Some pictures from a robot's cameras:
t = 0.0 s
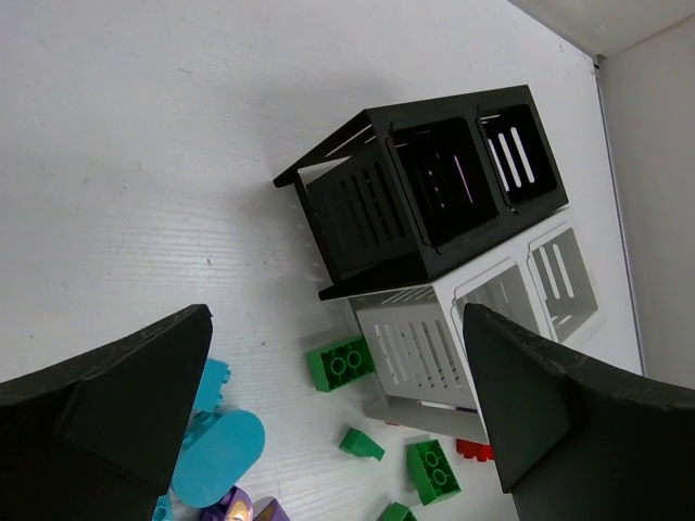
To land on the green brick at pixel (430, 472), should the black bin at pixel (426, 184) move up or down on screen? down
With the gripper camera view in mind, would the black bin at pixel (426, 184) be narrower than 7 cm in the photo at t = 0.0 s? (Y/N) N.
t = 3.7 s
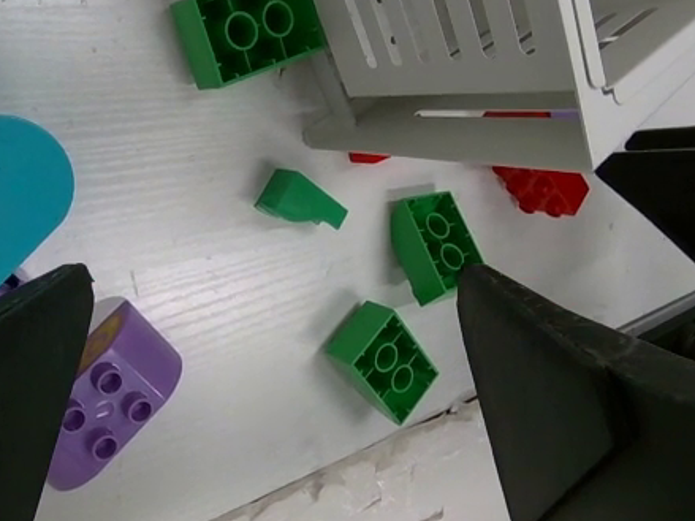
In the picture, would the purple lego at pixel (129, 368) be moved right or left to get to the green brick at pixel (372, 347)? right
